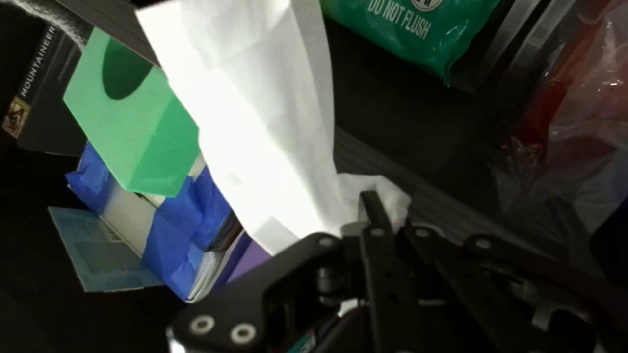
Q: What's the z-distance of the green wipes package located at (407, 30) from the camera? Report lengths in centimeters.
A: 28.5 centimeters, roughly.
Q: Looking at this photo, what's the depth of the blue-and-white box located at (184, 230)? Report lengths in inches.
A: Close to 12.3 inches.
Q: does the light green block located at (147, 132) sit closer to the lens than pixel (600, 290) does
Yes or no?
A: no
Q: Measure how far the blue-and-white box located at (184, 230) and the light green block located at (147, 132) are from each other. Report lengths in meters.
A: I'd say 0.120 meters.
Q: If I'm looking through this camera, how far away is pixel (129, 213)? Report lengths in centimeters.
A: About 35.2 centimeters.
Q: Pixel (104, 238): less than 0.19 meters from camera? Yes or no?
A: no
